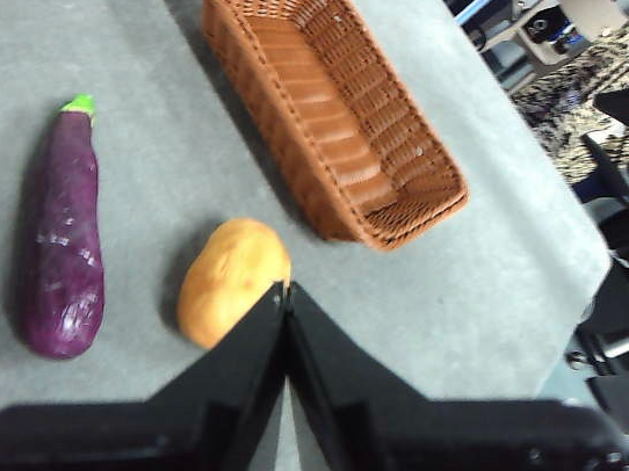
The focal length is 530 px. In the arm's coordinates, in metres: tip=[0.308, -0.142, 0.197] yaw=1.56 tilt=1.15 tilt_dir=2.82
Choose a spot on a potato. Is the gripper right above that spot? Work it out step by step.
Potato: at (244, 256)
Going straight down, the gripper lands at: (68, 460)
Offset right in the image ≈ 0.057 m
Offset up in the image ≈ 0.103 m
Image right, in the arm's axes = (cos(yaw), sin(yaw)) = (cos(1.56), sin(1.56)) = (0.011, 1.000)
Image up, in the arm's axes = (-sin(yaw), cos(yaw)) = (-1.000, 0.011)
Move = offset right × image right + offset up × image up = 0.057 × (0.011, 1.000) + 0.103 × (-1.000, 0.011) = (-0.102, 0.058) m
New position = tip + move = (0.308, -0.142) + (-0.102, 0.058) = (0.206, -0.084) m
Distance to move = √((-0.102)² + 0.058²) = 0.117 m
Lined up (within 0.02 m)? 0.117 ≥ 0.02, so no
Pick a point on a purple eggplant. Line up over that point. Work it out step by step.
Purple eggplant: at (63, 290)
Going straight down, the gripper lands at: (68, 460)
Offset right in the image ≈ -0.032 m
Offset up in the image ≈ 0.058 m
Image right, in the arm's axes = (cos(yaw), sin(yaw)) = (cos(1.56), sin(1.56)) = (0.011, 1.000)
Image up, in the arm's axes = (-sin(yaw), cos(yaw)) = (-1.000, 0.011)
Move = offset right × image right + offset up × image up = -0.032 × (0.011, 1.000) + 0.058 × (-1.000, 0.011) = (-0.058, -0.031) m
New position = tip + move = (0.308, -0.142) + (-0.058, -0.031) = (0.250, -0.173) m
Distance to move = √((-0.058)² + (-0.031)²) = 0.066 m
Lined up to begin with (within 0.02 m)? 0.066 ≥ 0.02, so no
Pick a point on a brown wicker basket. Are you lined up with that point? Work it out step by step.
Brown wicker basket: at (373, 178)
Going straight down, the gripper lands at: (68, 460)
Offset right in the image ≈ 0.218 m
Offset up in the image ≈ 0.275 m
Image right, in the arm's axes = (cos(yaw), sin(yaw)) = (cos(1.56), sin(1.56)) = (0.011, 1.000)
Image up, in the arm's axes = (-sin(yaw), cos(yaw)) = (-1.000, 0.011)
Move = offset right × image right + offset up × image up = 0.218 × (0.011, 1.000) + 0.275 × (-1.000, 0.011) = (-0.273, 0.221) m
New position = tip + move = (0.308, -0.142) + (-0.273, 0.221) = (0.035, 0.079) m
Distance to move = √((-0.273)² + 0.221²) = 0.351 m
Lined up (within 0.02 m)? 0.351 ≥ 0.02, so no
